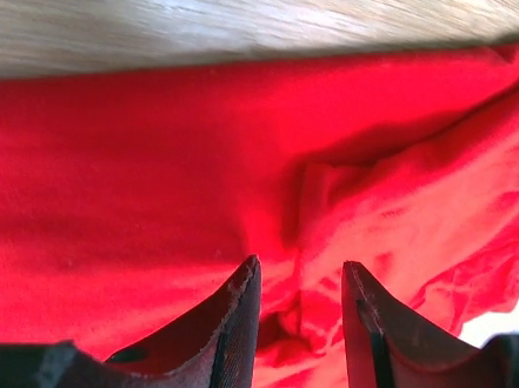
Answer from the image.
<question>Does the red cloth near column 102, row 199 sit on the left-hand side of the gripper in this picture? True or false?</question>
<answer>True</answer>
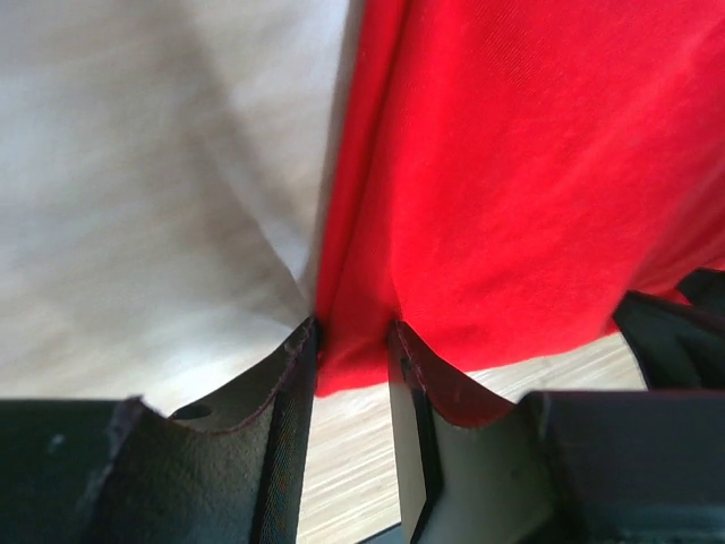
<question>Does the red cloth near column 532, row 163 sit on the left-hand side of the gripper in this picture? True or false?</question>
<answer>False</answer>
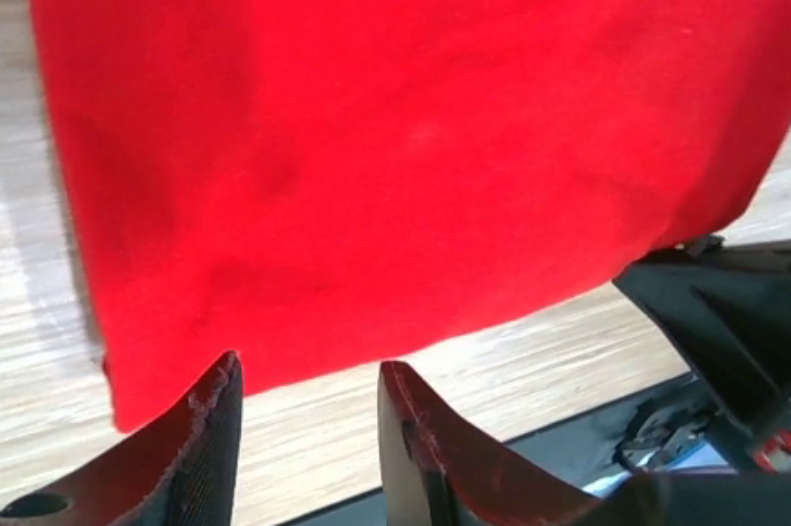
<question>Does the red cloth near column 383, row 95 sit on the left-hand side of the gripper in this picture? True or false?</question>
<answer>False</answer>
